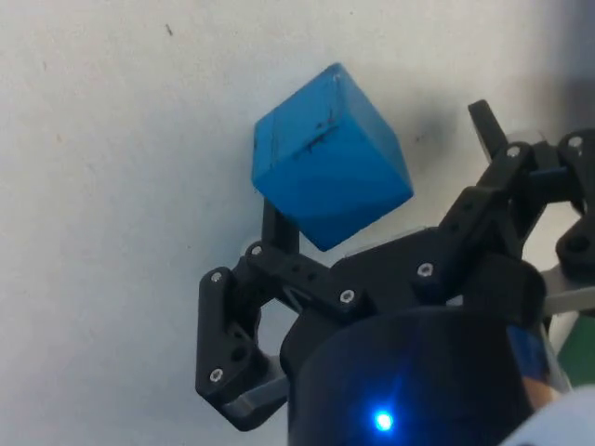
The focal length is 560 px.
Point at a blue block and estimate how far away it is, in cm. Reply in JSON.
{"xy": [329, 166], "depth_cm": 22.2}
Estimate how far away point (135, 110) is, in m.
0.261
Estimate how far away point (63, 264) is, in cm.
31.9
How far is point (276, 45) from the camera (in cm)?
24.2
